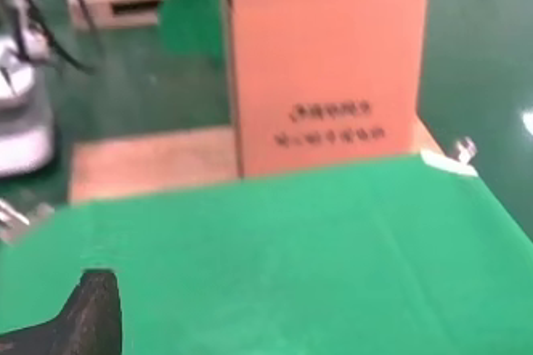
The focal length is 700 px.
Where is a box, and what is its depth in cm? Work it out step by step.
Location: (325, 15)
Opposite edges: (227, 40), (423, 23)
Apparent size = √((423 − 227)² + (40 − 23)²) = 197 px
Actual size ≈ 39.0 cm
Depth = focal length × actual size / apparent size = 700 × 39.0 / 197 = 138.6 cm
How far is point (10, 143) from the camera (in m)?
2.003
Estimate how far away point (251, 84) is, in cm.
142.4
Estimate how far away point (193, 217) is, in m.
0.821
